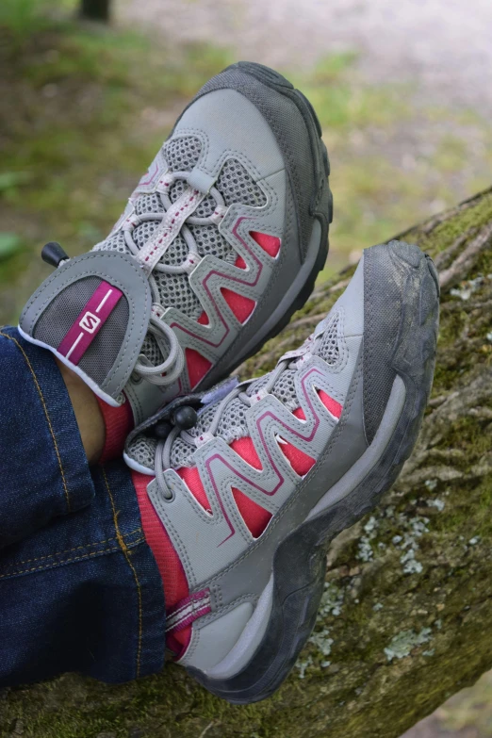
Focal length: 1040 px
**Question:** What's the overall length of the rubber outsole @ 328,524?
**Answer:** From one end to the other, the rubber outsole @ 328,524 is roughly 260 mm.

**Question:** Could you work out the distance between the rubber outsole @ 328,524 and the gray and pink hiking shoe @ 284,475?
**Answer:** Taking depth into account, the rubber outsole @ 328,524 and the gray and pink hiking shoe @ 284,475 are 36 mm apart.

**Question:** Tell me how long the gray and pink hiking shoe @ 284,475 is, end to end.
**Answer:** The object referred to as the gray and pink hiking shoe @ 284,475 is roughly 260 mm long.

